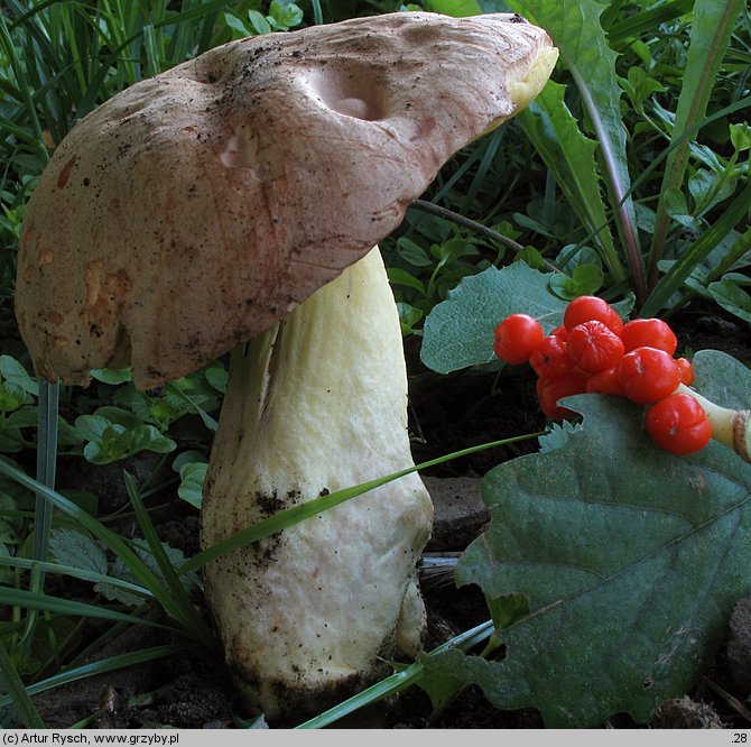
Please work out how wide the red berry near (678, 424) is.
1.0 centimetres
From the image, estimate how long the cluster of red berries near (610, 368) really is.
3.6 centimetres
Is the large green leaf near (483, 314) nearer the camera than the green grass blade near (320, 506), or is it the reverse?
the green grass blade
